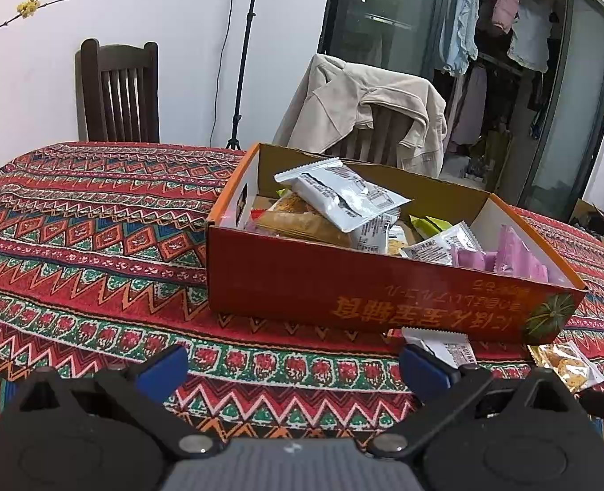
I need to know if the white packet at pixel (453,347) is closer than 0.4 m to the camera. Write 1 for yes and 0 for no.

1

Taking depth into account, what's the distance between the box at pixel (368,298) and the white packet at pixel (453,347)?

About 0.078 m

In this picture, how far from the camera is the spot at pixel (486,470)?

About 0.043 m

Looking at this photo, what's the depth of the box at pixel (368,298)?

About 0.217 m

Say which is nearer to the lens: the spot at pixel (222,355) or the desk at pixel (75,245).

The spot at pixel (222,355)

